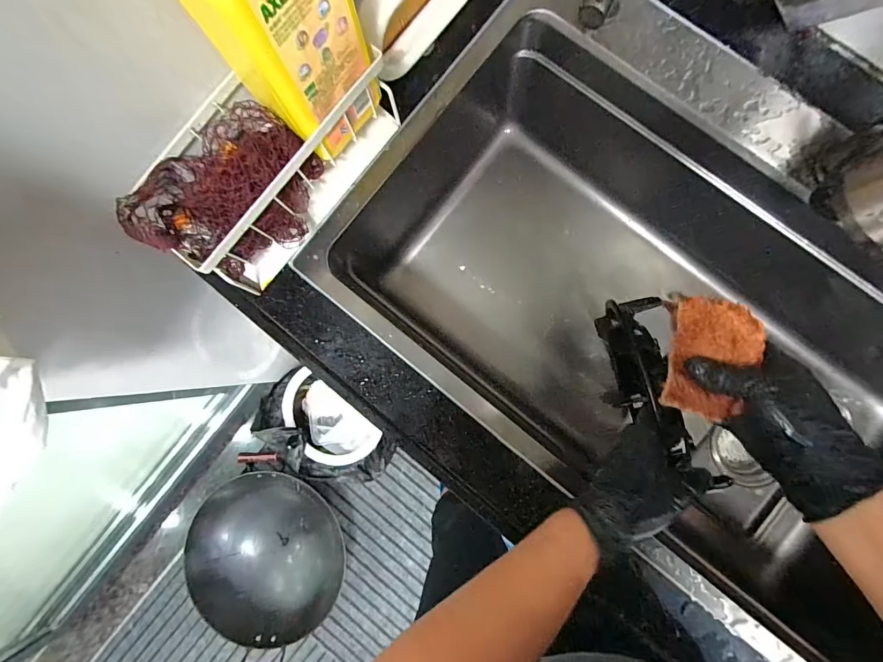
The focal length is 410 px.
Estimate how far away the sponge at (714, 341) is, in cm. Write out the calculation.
Edges: (722, 298), (706, 420)
True size: about 10.5 cm
Apparent size = sqrt((722 - 706)^2 + (420 - 298)^2) = 123 px
Depth = focal length * true size / apparent size = 410 * 10.5 / 123 = 35.0 cm
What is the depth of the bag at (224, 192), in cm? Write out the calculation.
Edges: (135, 241), (281, 119)
True size: about 17.5 cm
Apparent size = sqrt((281 - 135)^2 + (241 - 119)^2) = 190 px
Depth = focal length * true size / apparent size = 410 * 17.5 / 190 = 37.8 cm
